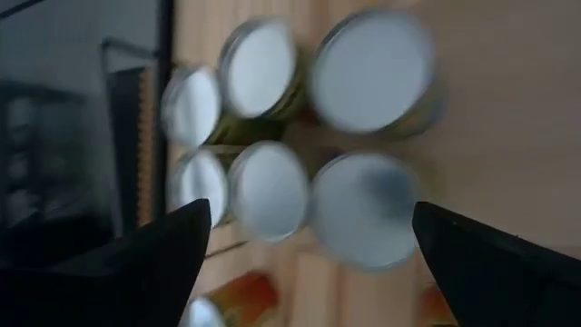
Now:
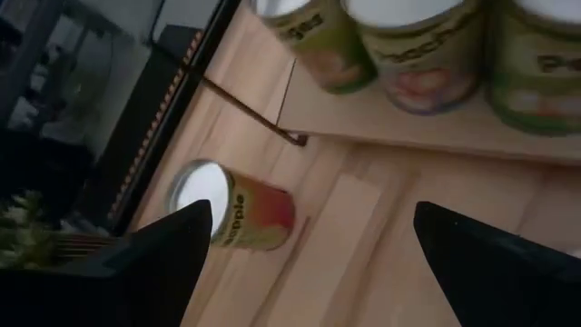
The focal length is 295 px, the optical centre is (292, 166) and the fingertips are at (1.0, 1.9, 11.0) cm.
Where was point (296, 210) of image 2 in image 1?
[277, 285]
